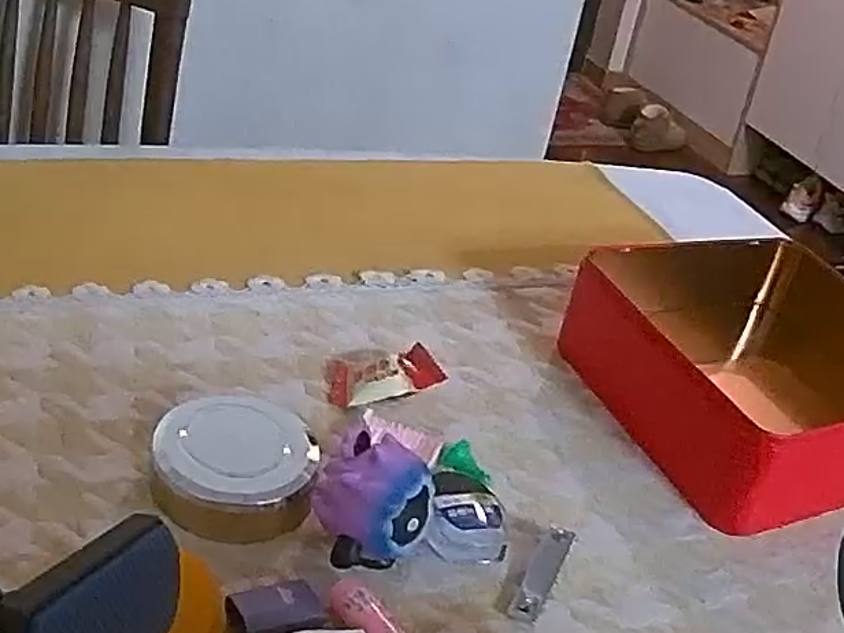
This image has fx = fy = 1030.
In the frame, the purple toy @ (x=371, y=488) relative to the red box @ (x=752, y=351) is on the left.
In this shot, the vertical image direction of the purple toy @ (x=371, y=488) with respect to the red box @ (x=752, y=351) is down.
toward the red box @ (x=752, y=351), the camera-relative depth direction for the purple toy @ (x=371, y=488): farther
